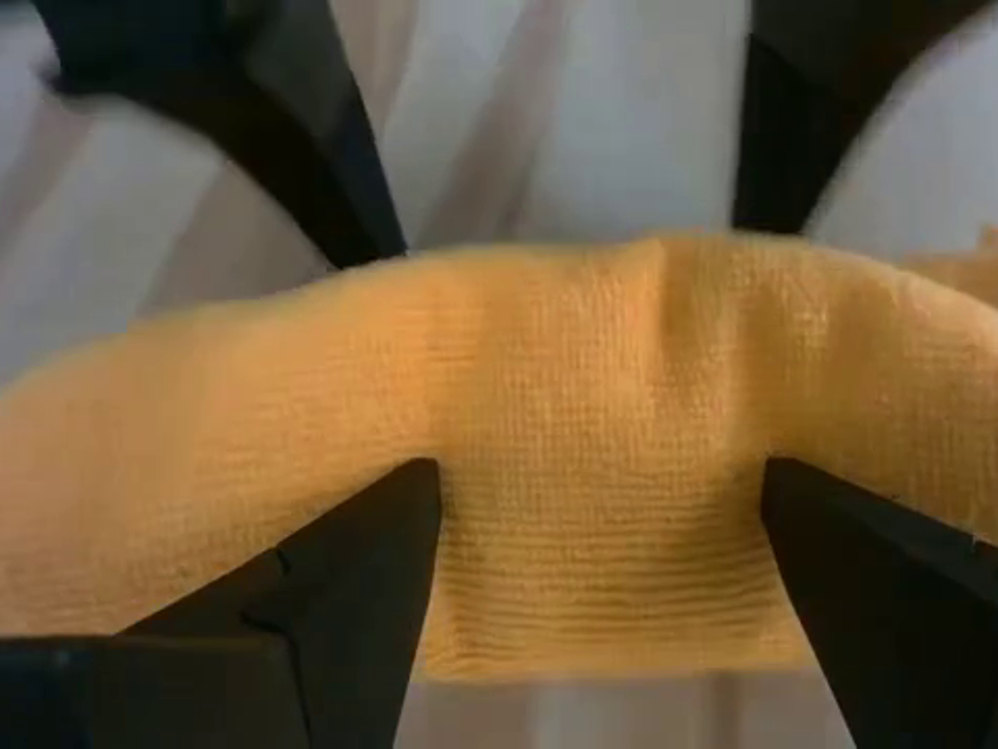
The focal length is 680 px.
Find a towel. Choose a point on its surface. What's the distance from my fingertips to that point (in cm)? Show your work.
Where the fingertips would meet: at (623, 492), depth ~ 10.9 cm
Towel: at (990, 377), depth ~ 9.9 cm
Forward = object depth - fingertip depth = 9.9 - 10.9 = -1.0 cm
Right of the fingertips ~ 5.4 cm
Down from the fingertips ~ -1.8 cm
Straight-line distance = sqrt(forward**2 + right**2 + down**2) = sqrt((-1.0)**2 + 5.4**2 + (-1.8)**2) = 5.8 cm
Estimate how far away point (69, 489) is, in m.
0.102
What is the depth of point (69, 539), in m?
0.099
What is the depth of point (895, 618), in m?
0.075
